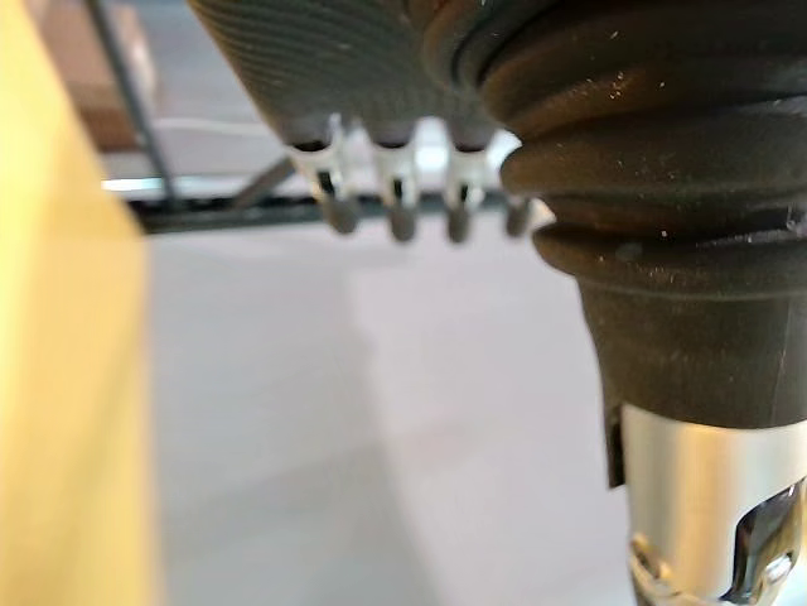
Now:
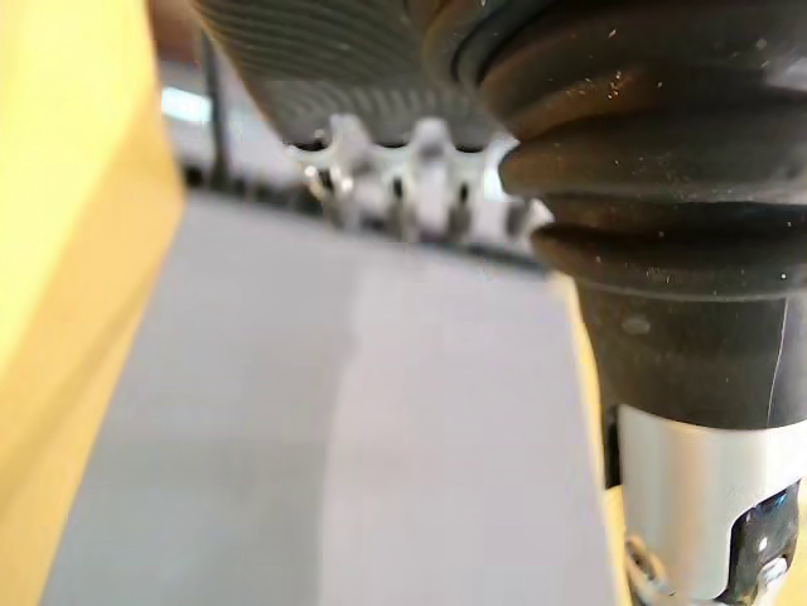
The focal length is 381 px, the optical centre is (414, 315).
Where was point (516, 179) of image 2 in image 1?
on the gripper
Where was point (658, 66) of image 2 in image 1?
on the gripper
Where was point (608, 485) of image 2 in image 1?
on the gripper
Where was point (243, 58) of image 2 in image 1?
on the gripper
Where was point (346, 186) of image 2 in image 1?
on the gripper
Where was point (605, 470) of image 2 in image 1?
on the gripper
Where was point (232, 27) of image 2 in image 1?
on the gripper
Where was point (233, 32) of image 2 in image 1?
on the gripper
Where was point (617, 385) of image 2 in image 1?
on the gripper
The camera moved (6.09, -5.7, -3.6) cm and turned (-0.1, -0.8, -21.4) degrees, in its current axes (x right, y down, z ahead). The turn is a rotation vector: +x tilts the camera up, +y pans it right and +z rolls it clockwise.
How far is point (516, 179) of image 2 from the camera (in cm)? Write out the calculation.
Match in image 1: it moves with the camera, so can't triangulate
Depth ≈ 7.3 cm
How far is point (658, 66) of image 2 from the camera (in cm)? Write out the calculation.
Match in image 1: it moves with the camera, so can't triangulate
Depth ≈ 4.9 cm
